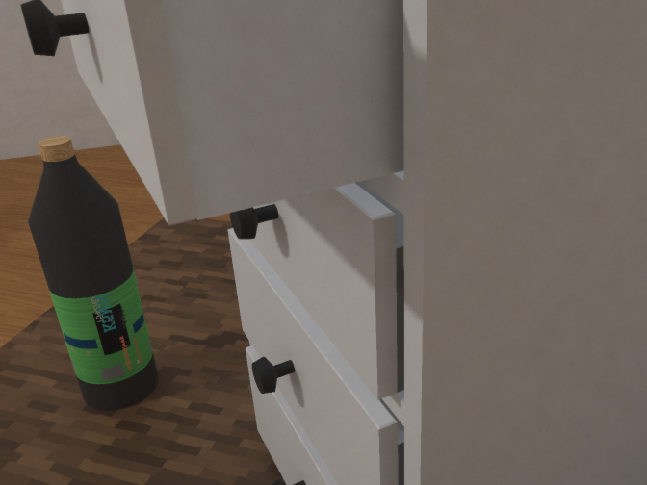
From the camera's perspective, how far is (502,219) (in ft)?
0.991

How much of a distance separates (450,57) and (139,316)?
585 mm

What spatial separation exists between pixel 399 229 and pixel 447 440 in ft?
0.671

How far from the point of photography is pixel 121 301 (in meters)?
0.725

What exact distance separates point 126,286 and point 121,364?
9.2 cm

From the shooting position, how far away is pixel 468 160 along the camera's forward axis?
0.914 ft

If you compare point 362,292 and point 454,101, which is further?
point 362,292

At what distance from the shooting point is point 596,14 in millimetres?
275

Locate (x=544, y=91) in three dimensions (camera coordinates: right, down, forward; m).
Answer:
(0.096, -0.065, 0.280)

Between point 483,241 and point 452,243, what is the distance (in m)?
0.018

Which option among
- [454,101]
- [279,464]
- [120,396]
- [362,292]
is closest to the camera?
[454,101]

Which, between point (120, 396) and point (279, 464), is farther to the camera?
point (120, 396)

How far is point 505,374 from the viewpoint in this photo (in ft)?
1.158

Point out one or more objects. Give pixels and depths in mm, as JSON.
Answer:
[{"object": "bottle", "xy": [91, 281], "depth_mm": 695}]

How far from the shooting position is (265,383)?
0.484 meters

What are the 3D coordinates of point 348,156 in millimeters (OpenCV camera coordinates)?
(11, -37, 285)

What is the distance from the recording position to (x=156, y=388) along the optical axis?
804mm

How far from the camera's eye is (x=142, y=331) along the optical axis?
2.516 feet
